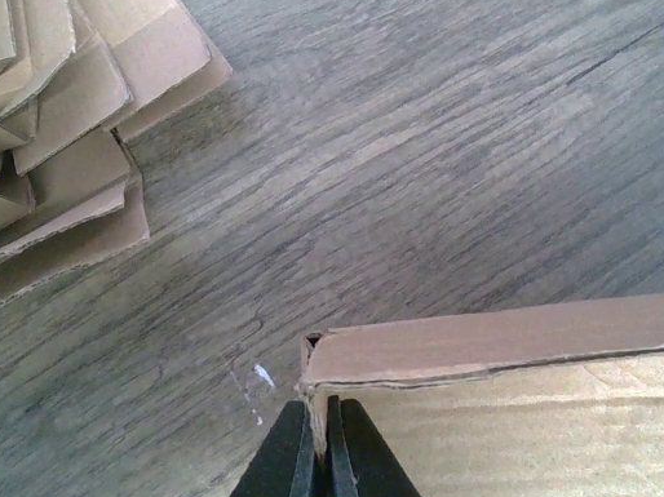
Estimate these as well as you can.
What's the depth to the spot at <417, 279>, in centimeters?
21 cm
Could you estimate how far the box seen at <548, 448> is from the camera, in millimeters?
157 mm
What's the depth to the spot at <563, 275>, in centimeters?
21 cm
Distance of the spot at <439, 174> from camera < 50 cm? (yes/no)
yes
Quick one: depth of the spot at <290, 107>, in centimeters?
24 cm
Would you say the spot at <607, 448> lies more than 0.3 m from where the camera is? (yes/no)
no
